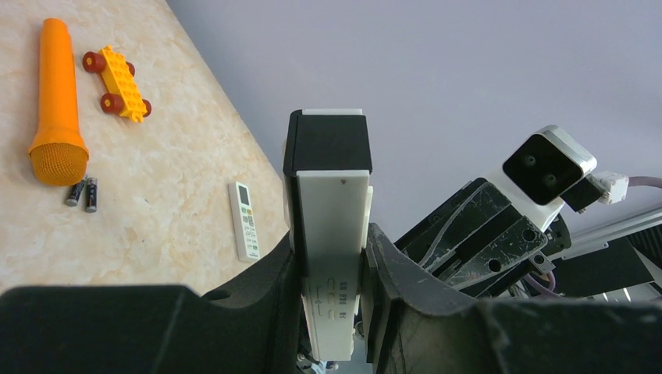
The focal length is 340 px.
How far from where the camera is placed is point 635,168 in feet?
2.420

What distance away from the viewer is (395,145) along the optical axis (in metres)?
0.811

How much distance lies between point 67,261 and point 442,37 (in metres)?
0.734

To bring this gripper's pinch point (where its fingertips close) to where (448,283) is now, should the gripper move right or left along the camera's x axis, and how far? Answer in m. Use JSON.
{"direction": "right", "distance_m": 0.065}

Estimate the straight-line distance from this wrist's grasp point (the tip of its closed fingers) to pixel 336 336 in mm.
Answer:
50

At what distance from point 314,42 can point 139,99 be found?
0.412m

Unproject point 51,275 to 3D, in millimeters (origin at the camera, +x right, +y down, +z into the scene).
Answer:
(-275, 85, 321)

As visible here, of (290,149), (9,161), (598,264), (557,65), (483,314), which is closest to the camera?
(483,314)

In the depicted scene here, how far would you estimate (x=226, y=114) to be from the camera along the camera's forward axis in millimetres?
738

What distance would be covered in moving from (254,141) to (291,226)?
72.7 centimetres

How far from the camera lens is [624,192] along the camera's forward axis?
0.231 m

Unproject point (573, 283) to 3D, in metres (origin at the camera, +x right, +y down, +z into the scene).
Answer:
(0.655, 0.266, 0.922)

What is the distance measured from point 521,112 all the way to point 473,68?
146mm

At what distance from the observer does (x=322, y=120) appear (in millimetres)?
100

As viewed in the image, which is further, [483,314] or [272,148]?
[272,148]

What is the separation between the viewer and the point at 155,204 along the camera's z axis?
467 mm

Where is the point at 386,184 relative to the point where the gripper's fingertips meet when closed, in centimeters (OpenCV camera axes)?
(12.6, -2.6, 70.2)

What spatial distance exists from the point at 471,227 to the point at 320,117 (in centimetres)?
15.8

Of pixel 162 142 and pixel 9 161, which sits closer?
pixel 9 161

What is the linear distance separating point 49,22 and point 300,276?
529 millimetres

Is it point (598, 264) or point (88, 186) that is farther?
point (598, 264)

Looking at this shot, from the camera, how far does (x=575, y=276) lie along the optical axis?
0.920 m

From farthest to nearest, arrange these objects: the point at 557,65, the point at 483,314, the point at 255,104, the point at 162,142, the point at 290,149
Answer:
the point at 255,104 → the point at 557,65 → the point at 162,142 → the point at 290,149 → the point at 483,314

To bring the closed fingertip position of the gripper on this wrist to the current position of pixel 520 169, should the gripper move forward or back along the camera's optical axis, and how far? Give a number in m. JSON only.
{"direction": "forward", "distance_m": 0.092}

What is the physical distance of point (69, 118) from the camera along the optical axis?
365 mm

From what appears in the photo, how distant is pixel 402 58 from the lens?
0.737 m

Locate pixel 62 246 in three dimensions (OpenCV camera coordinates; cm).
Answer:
(-28.0, 6.1, 34.1)
